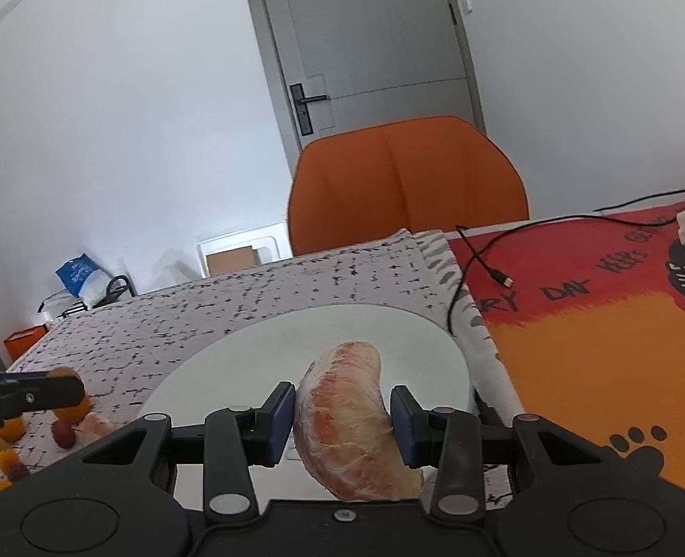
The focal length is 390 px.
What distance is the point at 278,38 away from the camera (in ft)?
4.743

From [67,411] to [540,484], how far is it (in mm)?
364

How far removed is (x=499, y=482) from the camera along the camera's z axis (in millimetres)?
158

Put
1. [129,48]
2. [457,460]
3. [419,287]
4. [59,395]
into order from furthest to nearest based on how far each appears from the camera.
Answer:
[129,48], [419,287], [59,395], [457,460]

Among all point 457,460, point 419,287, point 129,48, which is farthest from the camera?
point 129,48

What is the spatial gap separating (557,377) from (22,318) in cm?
292.0

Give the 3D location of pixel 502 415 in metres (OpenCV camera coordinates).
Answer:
(0.089, 0.075, 0.194)

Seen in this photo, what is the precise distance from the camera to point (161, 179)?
5.562 ft

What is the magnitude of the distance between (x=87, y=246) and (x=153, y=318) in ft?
5.914

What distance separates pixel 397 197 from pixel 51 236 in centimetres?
206.4

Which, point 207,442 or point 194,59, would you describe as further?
point 194,59

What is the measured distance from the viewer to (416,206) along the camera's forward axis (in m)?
0.783

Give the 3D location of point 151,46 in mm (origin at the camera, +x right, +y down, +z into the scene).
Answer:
(-897, -1106, 1440)

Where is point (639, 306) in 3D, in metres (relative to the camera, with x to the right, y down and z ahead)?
(0.253, 0.021, 0.262)

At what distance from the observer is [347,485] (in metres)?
0.099

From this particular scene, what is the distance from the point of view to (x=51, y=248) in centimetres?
182.1

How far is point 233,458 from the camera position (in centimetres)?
6.9

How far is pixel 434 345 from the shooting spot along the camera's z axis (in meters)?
0.226

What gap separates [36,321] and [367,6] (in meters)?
2.631

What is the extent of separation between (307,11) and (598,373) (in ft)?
5.668

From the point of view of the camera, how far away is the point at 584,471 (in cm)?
5.6

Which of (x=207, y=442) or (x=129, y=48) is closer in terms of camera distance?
(x=207, y=442)
